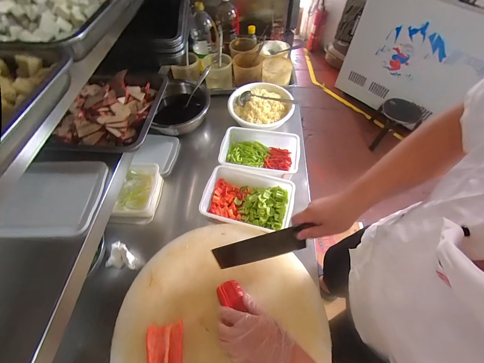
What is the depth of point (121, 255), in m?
0.60
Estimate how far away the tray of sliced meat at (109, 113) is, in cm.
57.8
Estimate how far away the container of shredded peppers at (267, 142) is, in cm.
76.1
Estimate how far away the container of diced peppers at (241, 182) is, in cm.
66.0
